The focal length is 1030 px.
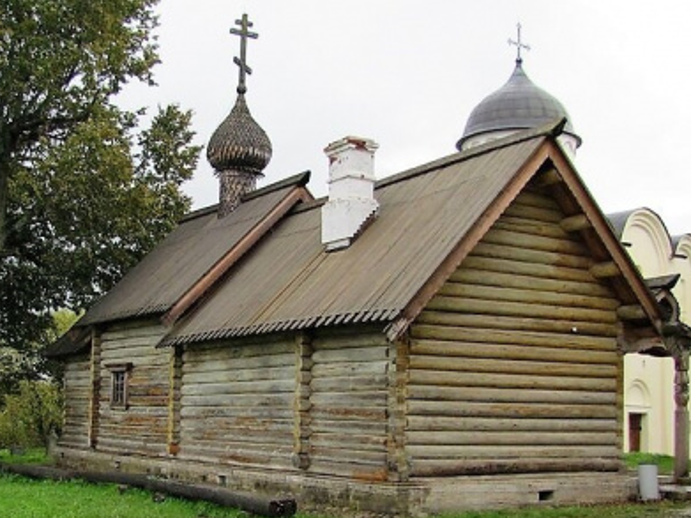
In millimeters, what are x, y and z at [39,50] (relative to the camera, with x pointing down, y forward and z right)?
(-5872, 28249, -8609)

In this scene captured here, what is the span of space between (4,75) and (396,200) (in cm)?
1434

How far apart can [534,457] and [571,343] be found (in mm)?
2060

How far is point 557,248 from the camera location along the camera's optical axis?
1758 centimetres

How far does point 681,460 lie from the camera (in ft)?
65.1

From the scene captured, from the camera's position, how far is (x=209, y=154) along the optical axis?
27440 mm

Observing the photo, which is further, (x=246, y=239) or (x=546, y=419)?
(x=246, y=239)

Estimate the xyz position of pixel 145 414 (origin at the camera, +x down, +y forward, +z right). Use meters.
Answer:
(3.40, 22.32, -4.36)

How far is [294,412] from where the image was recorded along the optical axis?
17.1 meters

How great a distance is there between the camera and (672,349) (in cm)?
1836

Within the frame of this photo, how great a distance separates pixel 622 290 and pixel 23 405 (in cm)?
3086

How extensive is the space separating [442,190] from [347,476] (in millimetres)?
5308

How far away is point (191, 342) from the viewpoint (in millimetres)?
19864

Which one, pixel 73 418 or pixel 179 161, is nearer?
pixel 73 418

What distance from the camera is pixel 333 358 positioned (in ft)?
54.5

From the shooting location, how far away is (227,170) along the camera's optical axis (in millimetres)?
27253

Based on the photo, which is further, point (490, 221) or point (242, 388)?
point (242, 388)

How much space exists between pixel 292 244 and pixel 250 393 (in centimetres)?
392

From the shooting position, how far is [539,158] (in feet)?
54.1

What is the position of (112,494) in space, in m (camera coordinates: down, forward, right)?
(4.45, 19.36, -4.42)

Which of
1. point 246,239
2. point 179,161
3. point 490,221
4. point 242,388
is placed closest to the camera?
point 490,221

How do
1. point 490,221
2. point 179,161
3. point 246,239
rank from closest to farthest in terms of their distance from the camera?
point 490,221 < point 246,239 < point 179,161

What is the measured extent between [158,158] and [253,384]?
14031 millimetres
